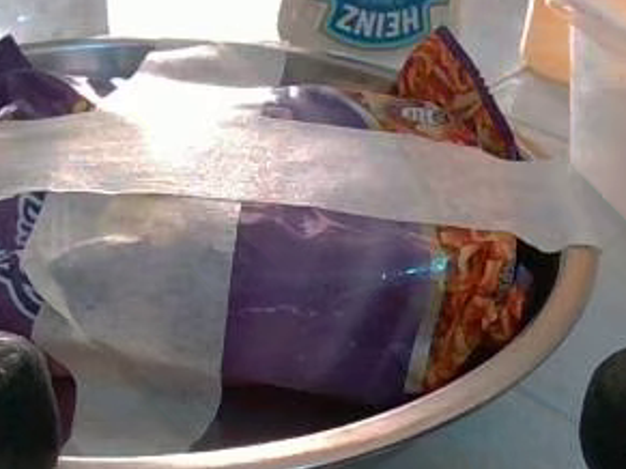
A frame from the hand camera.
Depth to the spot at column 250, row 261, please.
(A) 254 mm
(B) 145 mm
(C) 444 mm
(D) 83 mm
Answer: B
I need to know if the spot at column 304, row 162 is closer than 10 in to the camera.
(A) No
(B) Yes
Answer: B
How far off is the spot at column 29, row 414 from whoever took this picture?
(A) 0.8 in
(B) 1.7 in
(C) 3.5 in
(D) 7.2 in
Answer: C
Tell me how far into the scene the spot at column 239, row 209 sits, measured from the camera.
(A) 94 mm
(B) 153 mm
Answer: B
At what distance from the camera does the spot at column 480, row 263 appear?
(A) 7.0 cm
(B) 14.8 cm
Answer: B
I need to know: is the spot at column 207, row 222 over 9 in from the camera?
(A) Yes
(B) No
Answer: B
